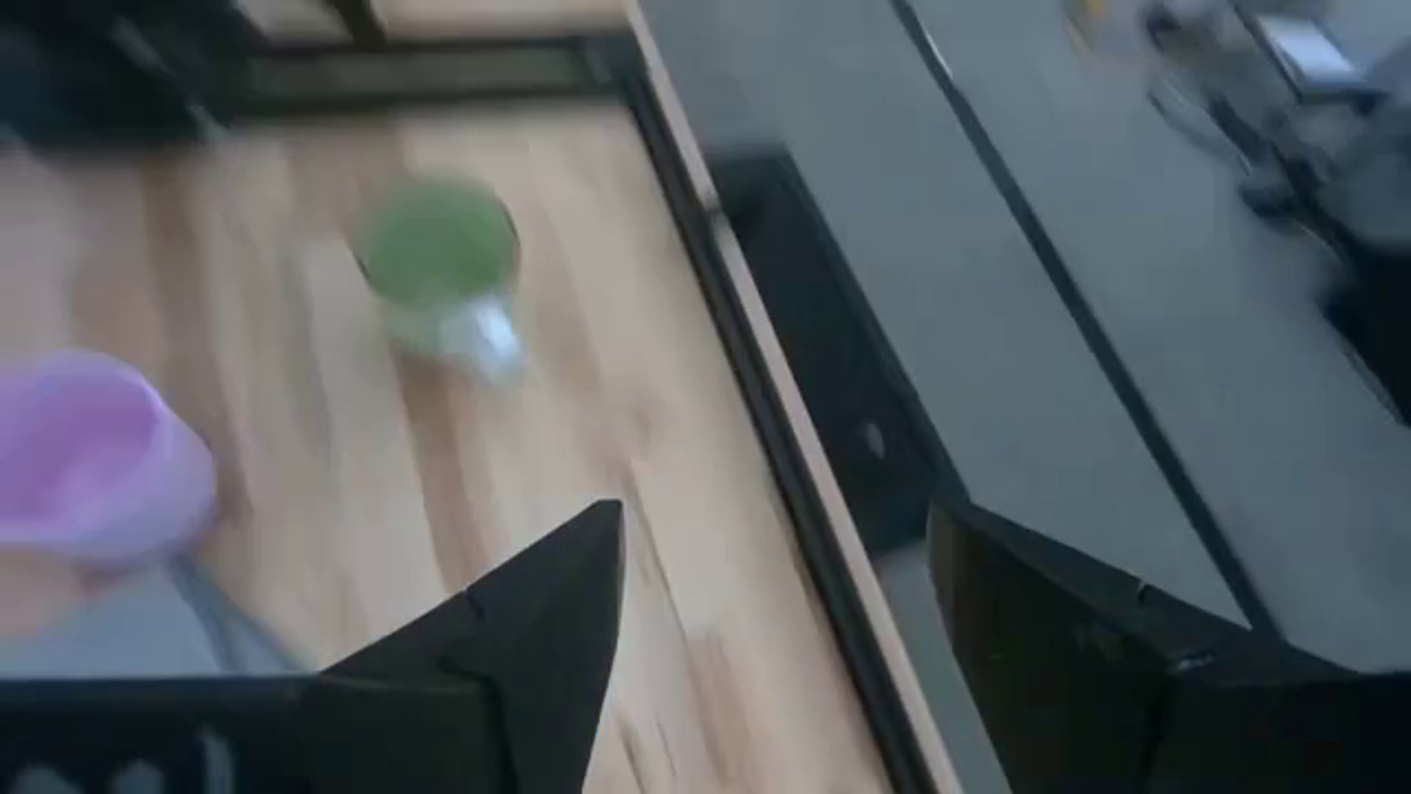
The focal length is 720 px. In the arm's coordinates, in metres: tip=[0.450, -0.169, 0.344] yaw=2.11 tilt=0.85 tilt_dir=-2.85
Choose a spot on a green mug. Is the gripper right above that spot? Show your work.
Green mug: pixel (437, 243)
Spot straight below the gripper: (563, 693)
Gap right in the picture ≈ -0.100 m
Gap up in the picture ≈ 0.226 m
Picture right, in the arm's axes = (cos(yaw), sin(yaw)) = (cos(2.11), sin(2.11)) = (-0.513, 0.858)
Picture up, in the arm's axes = (-sin(yaw), cos(yaw)) = (-0.858, -0.513)
Move = gap right × picture right + gap up × picture up = -0.100 × (-0.513, 0.858) + 0.226 × (-0.858, -0.513) = (-0.143, -0.202) m
Target = tip + move = (0.450, -0.169) + (-0.143, -0.202) = (0.307, -0.371) m
Distance to move = √((-0.143)² + (-0.202)²) = 0.247 m
Lined up (within 0.02 m)? 0.247 ≥ 0.02, so no
